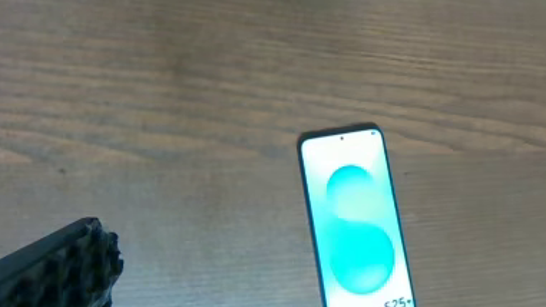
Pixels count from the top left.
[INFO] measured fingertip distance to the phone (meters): 0.292
